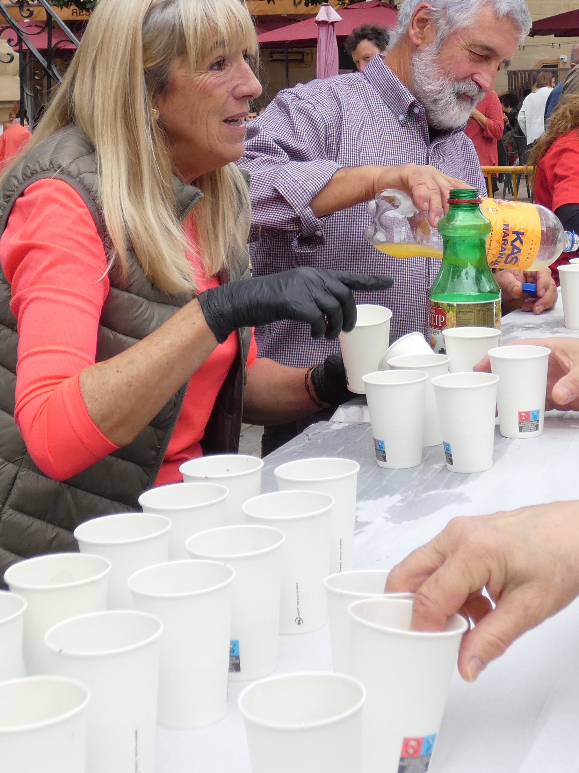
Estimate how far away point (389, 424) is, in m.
2.18
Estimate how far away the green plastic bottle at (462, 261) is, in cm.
272.9
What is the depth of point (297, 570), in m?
1.48
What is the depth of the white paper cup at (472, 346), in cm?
241.4
